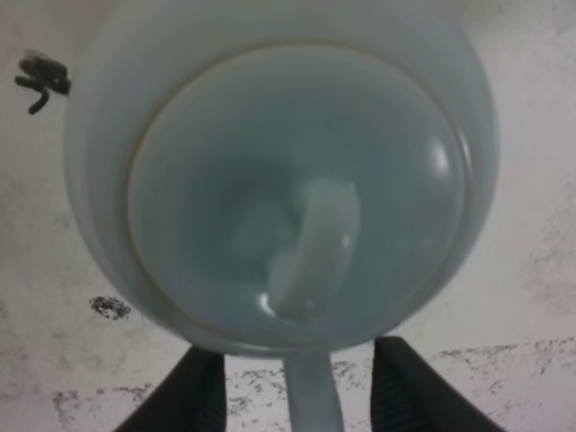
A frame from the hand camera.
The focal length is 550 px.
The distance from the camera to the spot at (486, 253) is 17.4 centimeters.
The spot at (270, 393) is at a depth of 19.3 centimeters.
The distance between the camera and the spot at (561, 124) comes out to 15.5 centimeters.
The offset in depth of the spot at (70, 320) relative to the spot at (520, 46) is 2.7 centimeters.
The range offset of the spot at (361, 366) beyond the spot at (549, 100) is 4.0 centimeters.
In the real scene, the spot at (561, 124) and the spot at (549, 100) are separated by 0.9 centimeters, point to point.
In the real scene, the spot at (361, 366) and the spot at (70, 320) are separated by 9.7 centimeters, point to point.
